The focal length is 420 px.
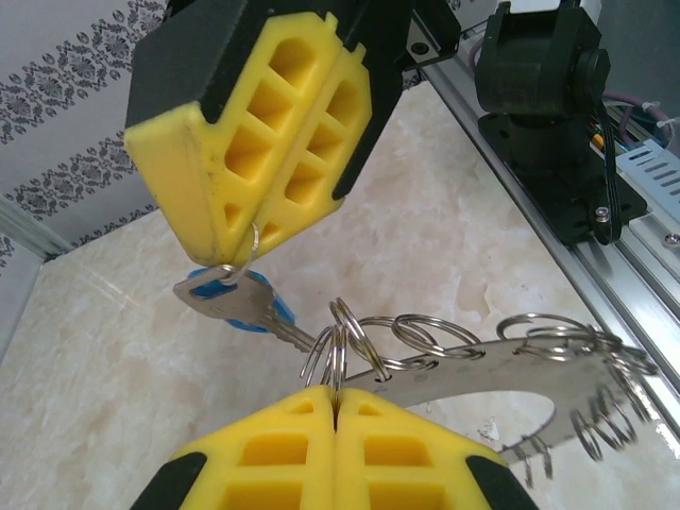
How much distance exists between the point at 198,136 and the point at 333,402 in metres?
0.061

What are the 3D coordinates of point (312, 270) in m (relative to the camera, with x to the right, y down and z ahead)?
(-0.022, 0.013, 0.452)

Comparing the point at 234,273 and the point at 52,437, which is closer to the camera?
the point at 234,273

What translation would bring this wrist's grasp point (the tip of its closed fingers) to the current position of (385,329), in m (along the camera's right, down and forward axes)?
(0.046, 0.029, 0.279)

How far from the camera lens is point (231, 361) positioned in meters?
0.423

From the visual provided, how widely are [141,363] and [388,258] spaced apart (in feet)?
0.996

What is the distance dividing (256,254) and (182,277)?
0.466m

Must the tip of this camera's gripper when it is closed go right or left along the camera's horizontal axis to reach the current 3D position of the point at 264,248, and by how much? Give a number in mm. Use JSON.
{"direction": "left", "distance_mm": 19}

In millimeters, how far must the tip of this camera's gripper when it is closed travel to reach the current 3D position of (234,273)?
41

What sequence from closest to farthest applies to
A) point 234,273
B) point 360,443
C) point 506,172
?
1. point 360,443
2. point 234,273
3. point 506,172

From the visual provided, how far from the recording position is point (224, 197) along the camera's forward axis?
3.73 inches

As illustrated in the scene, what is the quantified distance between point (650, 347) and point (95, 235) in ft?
2.787

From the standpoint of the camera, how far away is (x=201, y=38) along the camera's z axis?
90 millimetres

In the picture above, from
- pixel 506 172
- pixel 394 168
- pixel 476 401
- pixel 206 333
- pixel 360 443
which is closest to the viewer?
pixel 360 443

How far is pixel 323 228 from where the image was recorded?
0.485 metres

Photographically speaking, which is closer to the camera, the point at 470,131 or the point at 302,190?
the point at 302,190

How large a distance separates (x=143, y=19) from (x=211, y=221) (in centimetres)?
58.6

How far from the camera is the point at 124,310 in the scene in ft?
1.798

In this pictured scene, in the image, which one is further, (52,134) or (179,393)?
(52,134)

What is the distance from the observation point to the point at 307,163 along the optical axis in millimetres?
106

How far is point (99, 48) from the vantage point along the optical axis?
562mm

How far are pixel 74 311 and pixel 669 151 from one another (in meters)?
0.725

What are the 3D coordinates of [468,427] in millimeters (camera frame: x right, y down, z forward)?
(97, 121, 298)

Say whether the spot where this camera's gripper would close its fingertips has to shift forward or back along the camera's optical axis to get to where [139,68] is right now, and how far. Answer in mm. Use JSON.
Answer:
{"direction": "forward", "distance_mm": 18}

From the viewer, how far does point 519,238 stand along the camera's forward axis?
14.69 inches

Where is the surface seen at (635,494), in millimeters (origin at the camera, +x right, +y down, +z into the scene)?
(176, 137, 241)

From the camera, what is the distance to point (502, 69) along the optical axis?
0.313 m
